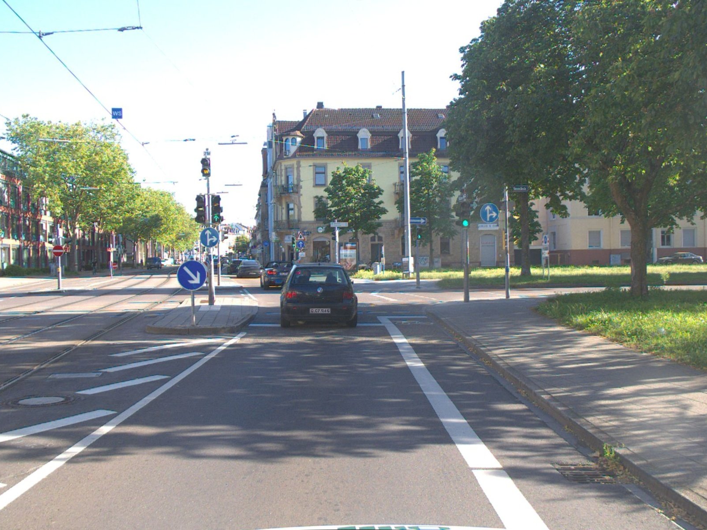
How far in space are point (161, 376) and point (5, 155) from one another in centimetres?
8034

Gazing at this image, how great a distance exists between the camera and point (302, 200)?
7377 centimetres

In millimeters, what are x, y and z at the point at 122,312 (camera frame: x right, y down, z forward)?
(-6537, 1276, 20220)

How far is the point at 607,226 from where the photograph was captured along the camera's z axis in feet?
252

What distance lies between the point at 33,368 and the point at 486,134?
1428 cm

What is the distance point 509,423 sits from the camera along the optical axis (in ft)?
22.4

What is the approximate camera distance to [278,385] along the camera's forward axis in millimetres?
8653

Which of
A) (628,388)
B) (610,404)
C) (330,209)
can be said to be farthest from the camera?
(330,209)

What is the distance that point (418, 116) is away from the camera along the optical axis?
77893 millimetres

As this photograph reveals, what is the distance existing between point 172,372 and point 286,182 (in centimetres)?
6628

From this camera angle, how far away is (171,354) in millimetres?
11245

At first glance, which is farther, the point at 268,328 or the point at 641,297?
the point at 641,297

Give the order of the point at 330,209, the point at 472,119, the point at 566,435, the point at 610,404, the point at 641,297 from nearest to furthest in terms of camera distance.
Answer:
the point at 566,435
the point at 610,404
the point at 472,119
the point at 641,297
the point at 330,209

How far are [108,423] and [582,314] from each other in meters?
10.1

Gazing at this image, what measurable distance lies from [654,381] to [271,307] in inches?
575

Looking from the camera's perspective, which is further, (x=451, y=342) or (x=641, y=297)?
(x=641, y=297)

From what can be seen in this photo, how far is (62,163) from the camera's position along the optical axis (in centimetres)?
7484

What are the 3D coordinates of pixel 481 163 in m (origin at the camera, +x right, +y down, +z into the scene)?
(3.40, -2.58, 18.90)

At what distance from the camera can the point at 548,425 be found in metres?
6.73

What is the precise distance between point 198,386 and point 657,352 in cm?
627

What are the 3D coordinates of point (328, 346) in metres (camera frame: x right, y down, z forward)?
(-0.42, 1.32, 12.22)

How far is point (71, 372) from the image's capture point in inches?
378
